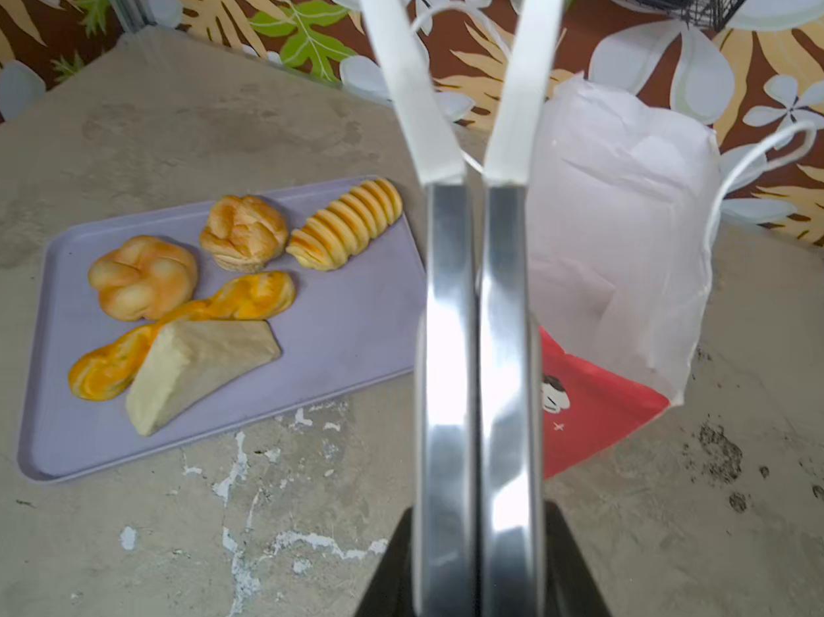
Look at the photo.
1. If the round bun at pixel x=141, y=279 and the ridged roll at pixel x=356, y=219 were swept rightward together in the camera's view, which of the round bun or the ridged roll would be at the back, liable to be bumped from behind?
The round bun
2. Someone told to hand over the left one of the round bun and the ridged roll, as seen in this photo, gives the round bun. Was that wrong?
No
